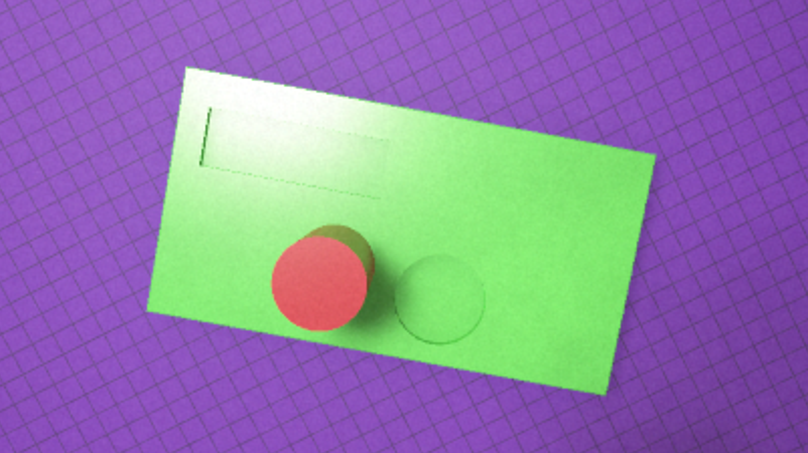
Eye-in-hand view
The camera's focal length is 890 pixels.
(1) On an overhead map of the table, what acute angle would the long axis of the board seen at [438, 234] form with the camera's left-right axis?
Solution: about 11 deg
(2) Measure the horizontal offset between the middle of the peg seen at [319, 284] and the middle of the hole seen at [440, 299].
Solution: about 4.2 centimetres
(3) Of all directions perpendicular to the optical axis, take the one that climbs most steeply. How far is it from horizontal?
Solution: about 5 deg
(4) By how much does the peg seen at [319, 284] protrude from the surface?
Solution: about 5.1 centimetres
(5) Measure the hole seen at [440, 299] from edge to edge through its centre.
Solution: about 3.5 centimetres
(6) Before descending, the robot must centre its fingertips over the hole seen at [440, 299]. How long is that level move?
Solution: about 0.9 centimetres
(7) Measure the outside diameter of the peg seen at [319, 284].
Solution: about 3.1 centimetres
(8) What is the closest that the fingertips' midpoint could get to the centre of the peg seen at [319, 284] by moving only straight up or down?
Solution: about 3.3 centimetres
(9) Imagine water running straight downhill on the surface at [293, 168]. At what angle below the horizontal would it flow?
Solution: about 0 deg
